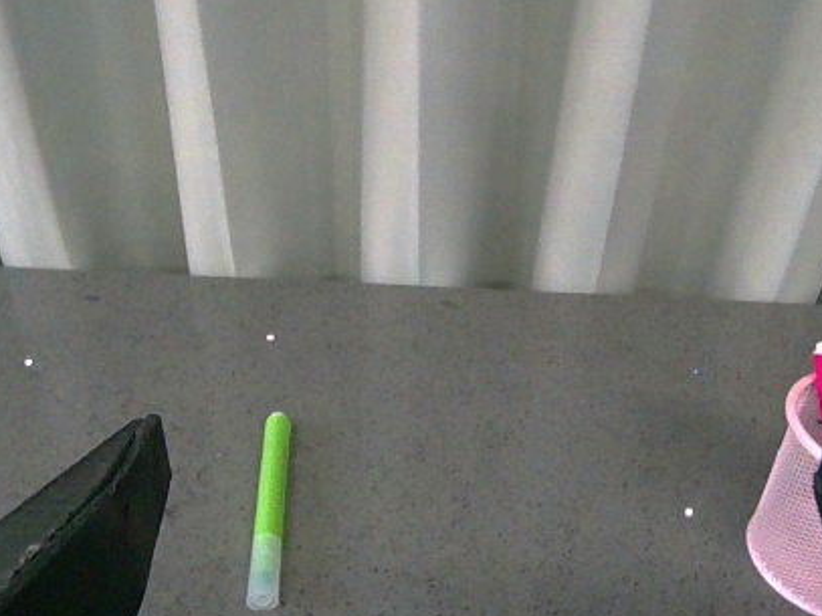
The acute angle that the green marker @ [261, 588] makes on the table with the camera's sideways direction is 86°.
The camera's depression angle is 32°.
